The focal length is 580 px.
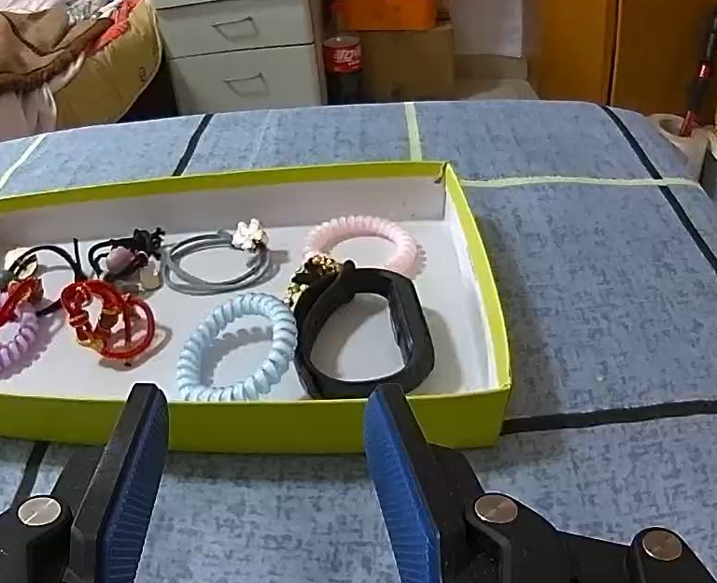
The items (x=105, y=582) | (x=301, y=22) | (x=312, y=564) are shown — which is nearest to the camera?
(x=105, y=582)

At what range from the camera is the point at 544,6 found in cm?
131.8

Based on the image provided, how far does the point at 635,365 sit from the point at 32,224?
0.328 m

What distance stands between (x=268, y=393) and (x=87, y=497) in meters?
0.127

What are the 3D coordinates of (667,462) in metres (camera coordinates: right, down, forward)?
(0.116, 0.063, 0.183)

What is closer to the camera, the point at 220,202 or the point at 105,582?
the point at 105,582

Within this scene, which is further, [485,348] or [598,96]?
[598,96]

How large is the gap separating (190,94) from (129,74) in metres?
0.226

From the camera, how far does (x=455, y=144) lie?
364mm

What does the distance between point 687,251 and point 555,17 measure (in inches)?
47.50

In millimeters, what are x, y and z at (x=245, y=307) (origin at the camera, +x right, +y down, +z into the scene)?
(-46, 7, 233)

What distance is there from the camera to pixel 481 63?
1.731 meters

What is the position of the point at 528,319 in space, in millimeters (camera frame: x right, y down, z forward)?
(75, 13, 245)

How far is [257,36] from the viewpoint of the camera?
1.279 m

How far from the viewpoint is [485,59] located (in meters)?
1.730

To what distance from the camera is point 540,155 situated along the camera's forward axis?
0.349 metres

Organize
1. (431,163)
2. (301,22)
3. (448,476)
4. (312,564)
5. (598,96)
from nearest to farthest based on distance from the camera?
(448,476)
(312,564)
(431,163)
(598,96)
(301,22)

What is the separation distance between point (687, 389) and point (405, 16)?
148.7 cm

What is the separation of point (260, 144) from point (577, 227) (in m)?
0.214

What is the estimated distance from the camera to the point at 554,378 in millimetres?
219

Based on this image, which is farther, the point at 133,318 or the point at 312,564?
the point at 133,318

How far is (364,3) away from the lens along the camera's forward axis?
4.699ft

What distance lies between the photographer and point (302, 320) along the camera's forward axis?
8.99 inches
